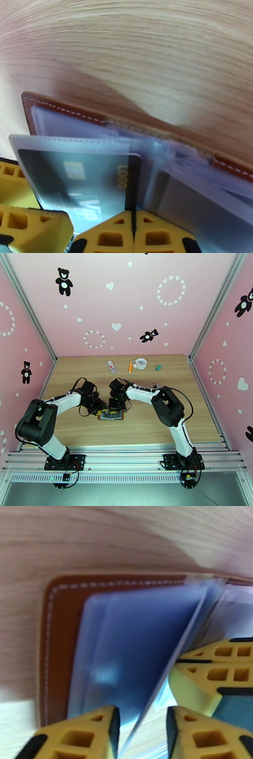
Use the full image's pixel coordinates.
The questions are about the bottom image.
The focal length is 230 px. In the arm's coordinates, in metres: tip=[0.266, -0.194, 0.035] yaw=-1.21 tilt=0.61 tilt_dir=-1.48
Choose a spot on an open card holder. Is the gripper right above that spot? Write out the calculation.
Open card holder: at (59, 640)
Spot straight below the gripper: (120, 684)
Offset right in the image ≈ -0.020 m
Offset up in the image ≈ 0.037 m
Image right, in the arm's axes = (cos(yaw), sin(yaw)) = (cos(-1.21), sin(-1.21)) = (0.353, -0.936)
Image up, in the arm's axes = (-sin(yaw), cos(yaw)) = (0.936, 0.353)
Move = offset right × image right + offset up × image up = -0.020 × (0.353, -0.936) + 0.037 × (0.936, 0.353) = (0.028, 0.032) m
New position = tip + move = (0.266, -0.194) + (0.028, 0.032) = (0.294, -0.162) m
Length of the move = √(0.028² + 0.032²) = 0.043 m
Lined up (within 0.02 m)? 0.043 ≥ 0.02, so no
